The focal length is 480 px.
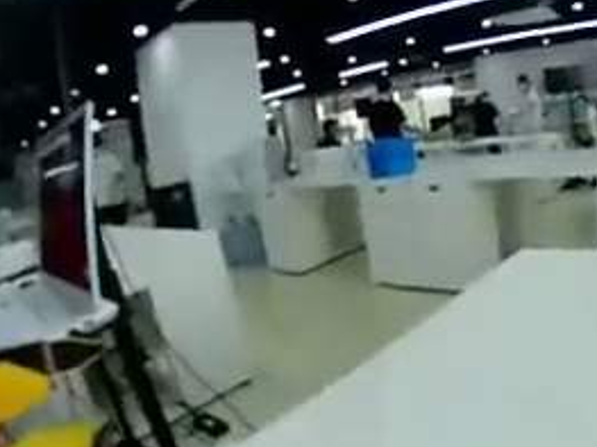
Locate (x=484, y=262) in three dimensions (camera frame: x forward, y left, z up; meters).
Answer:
(2.694, -1.110, -0.237)

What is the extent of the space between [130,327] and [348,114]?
4.978m

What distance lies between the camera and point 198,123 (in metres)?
4.558

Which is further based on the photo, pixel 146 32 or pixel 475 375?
pixel 146 32

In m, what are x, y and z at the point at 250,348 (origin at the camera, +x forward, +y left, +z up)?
(2.586, 0.280, -0.689)

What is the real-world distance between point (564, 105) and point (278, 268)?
3755 millimetres

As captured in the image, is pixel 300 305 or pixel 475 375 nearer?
pixel 475 375

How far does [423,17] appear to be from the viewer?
5.184 meters

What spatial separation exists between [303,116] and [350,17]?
4.629 feet

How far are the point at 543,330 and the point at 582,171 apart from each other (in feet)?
6.027

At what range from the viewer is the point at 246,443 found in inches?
21.28

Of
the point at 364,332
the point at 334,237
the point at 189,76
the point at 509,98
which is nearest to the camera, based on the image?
the point at 364,332

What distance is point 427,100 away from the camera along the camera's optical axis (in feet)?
17.718

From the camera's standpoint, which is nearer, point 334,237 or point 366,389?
point 366,389

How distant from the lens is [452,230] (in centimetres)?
269.7

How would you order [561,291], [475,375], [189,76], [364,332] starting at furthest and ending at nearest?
[189,76] > [364,332] > [561,291] > [475,375]

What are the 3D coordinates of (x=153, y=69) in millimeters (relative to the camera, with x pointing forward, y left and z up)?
(4683, 1583, 1588)

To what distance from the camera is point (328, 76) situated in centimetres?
572.4

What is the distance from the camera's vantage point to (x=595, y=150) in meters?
2.779

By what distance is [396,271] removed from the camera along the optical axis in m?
3.068

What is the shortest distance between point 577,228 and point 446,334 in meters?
3.548

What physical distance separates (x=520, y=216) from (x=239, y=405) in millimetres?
2298

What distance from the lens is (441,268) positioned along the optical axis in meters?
2.820
